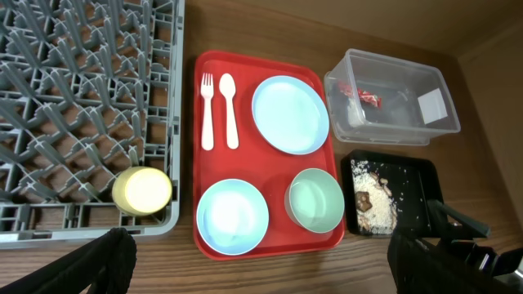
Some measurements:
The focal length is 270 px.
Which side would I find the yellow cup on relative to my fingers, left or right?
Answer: Left.
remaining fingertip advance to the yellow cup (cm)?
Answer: Approx. 20.3 centimetres.
